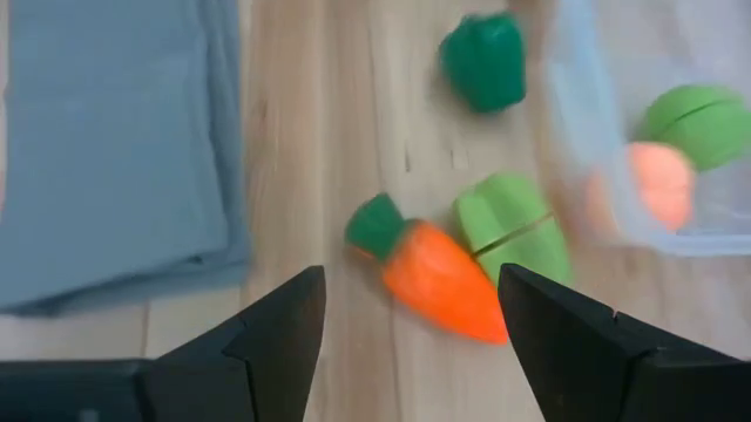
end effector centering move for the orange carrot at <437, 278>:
0.6 inches right, 1.3 inches down
